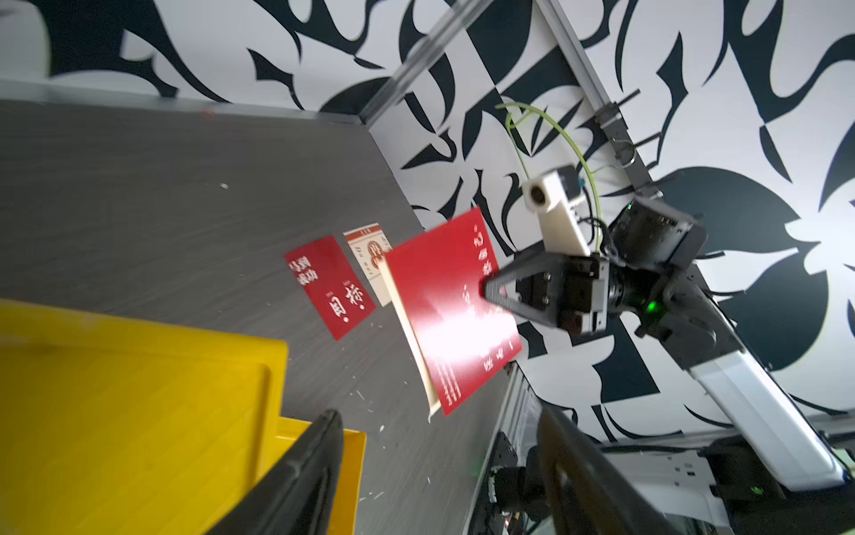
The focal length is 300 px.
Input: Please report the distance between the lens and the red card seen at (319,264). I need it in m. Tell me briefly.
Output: The depth is 0.475 meters.
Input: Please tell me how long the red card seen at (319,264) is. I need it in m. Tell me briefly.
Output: Probably 0.142 meters.
